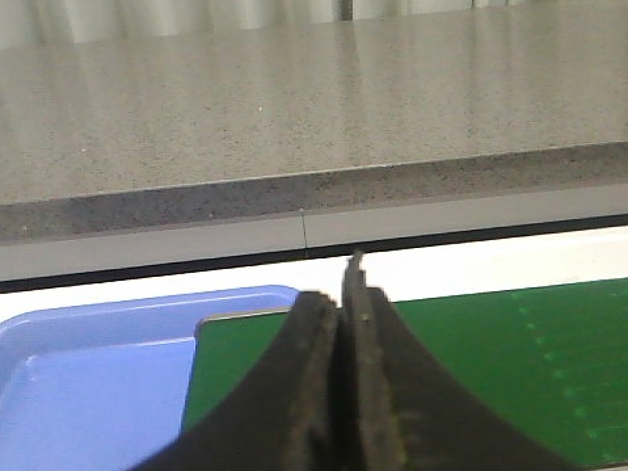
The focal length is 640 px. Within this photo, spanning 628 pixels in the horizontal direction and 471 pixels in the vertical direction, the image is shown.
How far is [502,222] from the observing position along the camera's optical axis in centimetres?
63.7

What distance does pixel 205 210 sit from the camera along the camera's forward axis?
0.61 meters

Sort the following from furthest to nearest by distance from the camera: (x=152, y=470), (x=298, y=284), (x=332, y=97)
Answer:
(x=332, y=97)
(x=298, y=284)
(x=152, y=470)

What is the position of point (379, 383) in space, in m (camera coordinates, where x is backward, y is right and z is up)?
(-0.085, 0.009, -0.019)

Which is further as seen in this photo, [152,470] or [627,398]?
[627,398]

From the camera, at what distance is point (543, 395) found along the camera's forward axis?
0.37 meters

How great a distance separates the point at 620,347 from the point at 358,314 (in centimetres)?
34.5

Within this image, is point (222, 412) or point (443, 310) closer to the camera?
point (222, 412)

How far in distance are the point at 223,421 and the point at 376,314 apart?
36 millimetres

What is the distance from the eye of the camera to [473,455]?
69mm

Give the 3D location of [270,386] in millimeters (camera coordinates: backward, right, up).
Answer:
(-85, -5, -19)

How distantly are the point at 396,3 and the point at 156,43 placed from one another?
1.452ft

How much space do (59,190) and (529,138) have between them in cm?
44.7

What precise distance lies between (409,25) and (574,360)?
820mm

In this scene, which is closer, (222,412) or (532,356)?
(222,412)

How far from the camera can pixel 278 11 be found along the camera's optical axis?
116.1cm

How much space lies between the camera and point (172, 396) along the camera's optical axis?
49.4 centimetres

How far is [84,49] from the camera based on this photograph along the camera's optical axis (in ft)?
3.63

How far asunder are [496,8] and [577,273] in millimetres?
716

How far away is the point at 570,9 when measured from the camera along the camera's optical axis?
42.41 inches

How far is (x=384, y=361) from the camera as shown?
8.9 centimetres

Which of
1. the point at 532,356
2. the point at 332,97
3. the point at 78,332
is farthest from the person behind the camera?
the point at 332,97

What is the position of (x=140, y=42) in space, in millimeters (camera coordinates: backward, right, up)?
(-1122, -304, 338)
